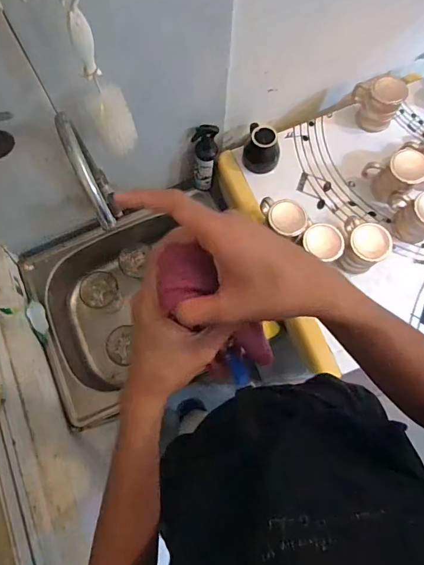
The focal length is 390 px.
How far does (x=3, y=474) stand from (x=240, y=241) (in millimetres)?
641

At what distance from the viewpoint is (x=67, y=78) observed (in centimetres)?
52.6

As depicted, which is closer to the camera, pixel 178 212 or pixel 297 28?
pixel 178 212

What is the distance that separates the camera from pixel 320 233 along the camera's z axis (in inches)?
27.49

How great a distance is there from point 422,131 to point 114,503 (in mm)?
921

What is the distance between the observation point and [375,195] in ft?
2.748

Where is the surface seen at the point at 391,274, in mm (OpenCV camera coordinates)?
(354, -18, 800)

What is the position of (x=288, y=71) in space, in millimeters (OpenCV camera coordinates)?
(193, -539, 983)

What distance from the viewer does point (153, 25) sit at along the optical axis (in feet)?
1.740

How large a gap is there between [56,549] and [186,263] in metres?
0.662

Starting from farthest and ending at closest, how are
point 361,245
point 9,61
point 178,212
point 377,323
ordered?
point 361,245 → point 9,61 → point 377,323 → point 178,212

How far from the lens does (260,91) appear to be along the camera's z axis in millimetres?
766

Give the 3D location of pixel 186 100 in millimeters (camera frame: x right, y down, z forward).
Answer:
(-48, -331, 688)

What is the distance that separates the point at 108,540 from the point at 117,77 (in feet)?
1.967

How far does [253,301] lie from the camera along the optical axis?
11.16 inches

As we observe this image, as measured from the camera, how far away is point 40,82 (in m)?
0.513

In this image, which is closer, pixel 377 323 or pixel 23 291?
pixel 377 323

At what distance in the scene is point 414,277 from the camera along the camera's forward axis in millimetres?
801

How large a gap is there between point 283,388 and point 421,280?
392 millimetres

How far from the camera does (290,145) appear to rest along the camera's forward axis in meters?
0.861

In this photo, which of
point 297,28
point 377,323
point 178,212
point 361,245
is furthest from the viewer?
point 297,28

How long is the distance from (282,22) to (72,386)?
0.981m

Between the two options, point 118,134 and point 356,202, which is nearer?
point 118,134
